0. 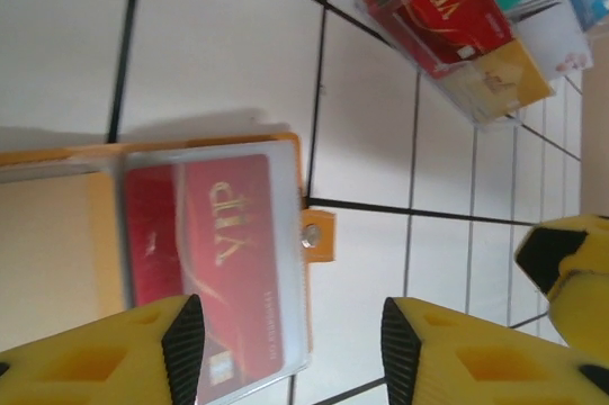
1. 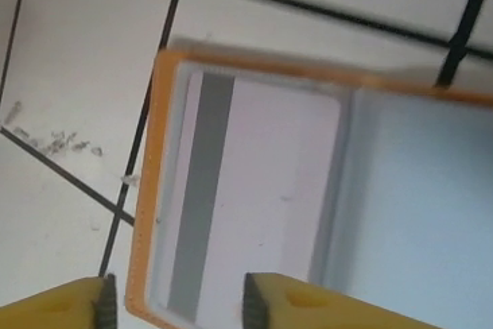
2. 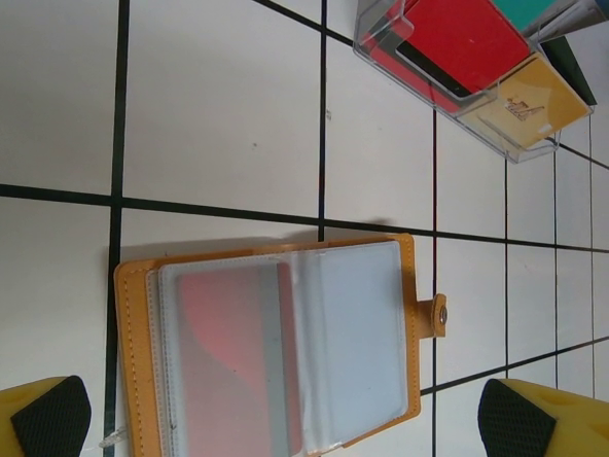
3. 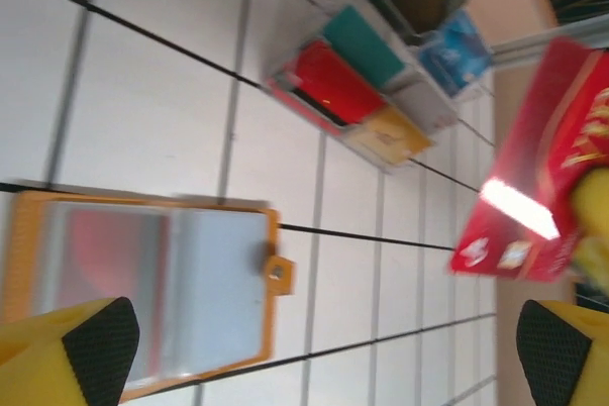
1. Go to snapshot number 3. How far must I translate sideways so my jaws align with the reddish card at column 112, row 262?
Roughly 10.7 cm to the left for the reddish card at column 112, row 262.
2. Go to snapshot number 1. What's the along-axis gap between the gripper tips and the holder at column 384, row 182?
Around 5.1 cm forward.
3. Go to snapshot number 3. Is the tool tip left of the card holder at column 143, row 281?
nope
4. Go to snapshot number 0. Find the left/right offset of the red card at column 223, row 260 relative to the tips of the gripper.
Probably 2.4 cm to the left.
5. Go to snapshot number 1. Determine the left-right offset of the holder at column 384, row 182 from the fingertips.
Roughly 5.6 cm to the right.
